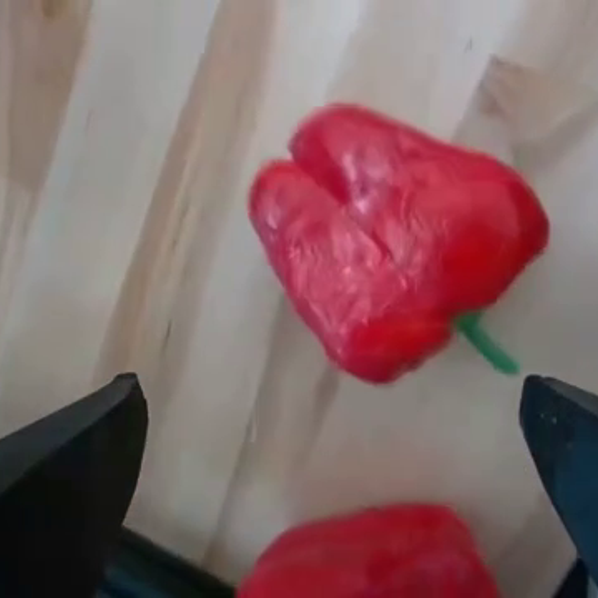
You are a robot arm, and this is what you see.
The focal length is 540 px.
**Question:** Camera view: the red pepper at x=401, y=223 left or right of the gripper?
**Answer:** Right.

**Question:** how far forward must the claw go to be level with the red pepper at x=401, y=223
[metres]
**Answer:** 0.022 metres.

